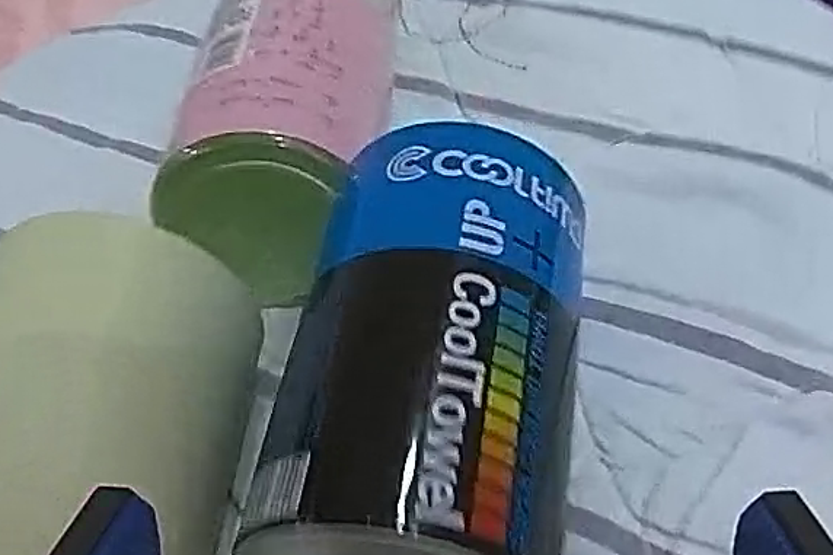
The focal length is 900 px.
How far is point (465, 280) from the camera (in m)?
0.183
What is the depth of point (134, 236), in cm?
20.4
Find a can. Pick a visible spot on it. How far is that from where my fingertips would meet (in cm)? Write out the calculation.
Where the fingertips would meet: pixel (449, 519), depth ≈ 12.9 cm
Can: pixel (414, 465), depth ≈ 15.5 cm
Ahead = object depth − fingertip depth = 15.5 − 12.9 = 2.6 cm
Right of the fingertips ≈ -0.6 cm
Down from the fingertips ≈ -0.3 cm
Total distance = √(ahead² + right² + down²) = √(2.6² + (-0.6)² + (-0.3)²) = 2.7 cm
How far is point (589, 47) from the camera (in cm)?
32.8
